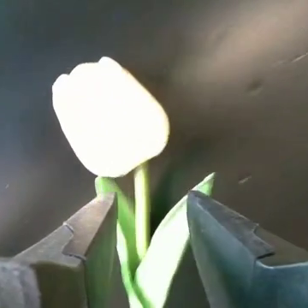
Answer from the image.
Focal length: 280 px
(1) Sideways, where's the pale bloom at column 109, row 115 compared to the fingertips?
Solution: Estimate: 1.8 cm to the left.
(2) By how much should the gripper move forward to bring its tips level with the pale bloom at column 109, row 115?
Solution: About 1.3 cm.
